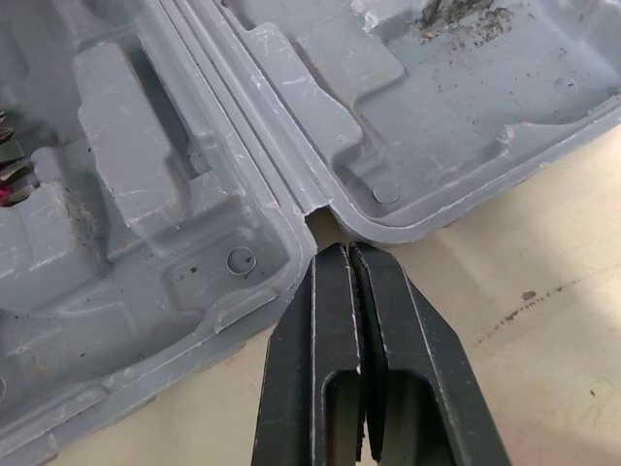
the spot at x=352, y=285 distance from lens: 81 mm
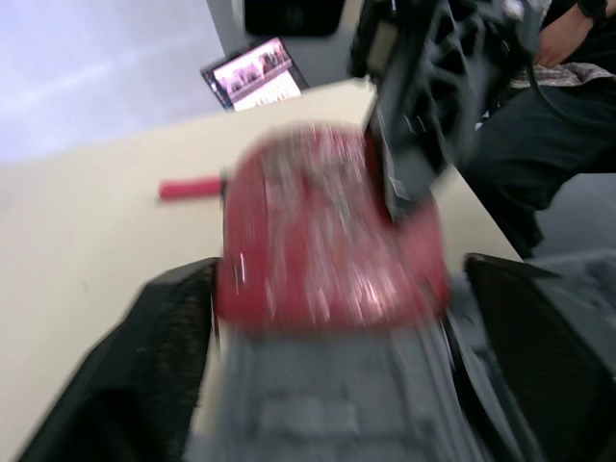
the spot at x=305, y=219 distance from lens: 99 mm
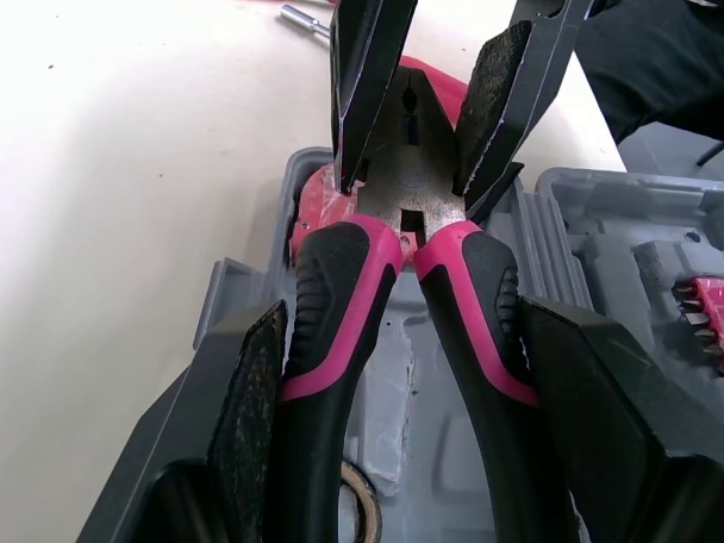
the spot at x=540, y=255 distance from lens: 209 mm
